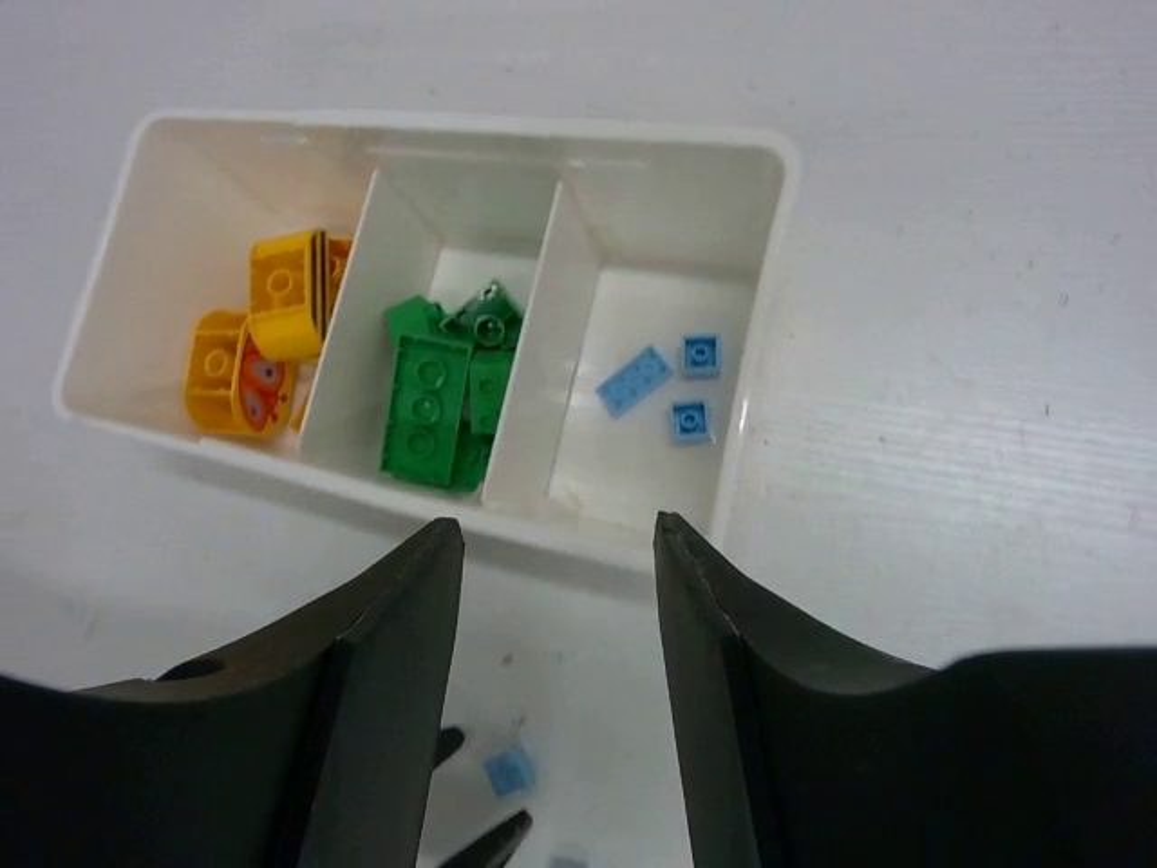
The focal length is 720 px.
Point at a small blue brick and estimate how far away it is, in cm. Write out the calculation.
Location: (648, 369)
Opposite edges: (605, 405), (662, 358)
Apparent size = √((662 − 605)² + (405 − 358)²) = 74 px
Real size ≈ 3.2 cm
Depth = focal length × real size ÷ apparent size = 720 × 3.2 ÷ 74 = 31.1 cm
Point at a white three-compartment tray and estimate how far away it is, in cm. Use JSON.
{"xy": [628, 234], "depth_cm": 30.1}
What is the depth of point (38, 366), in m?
0.437
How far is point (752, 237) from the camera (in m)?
0.277
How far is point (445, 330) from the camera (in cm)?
30.9
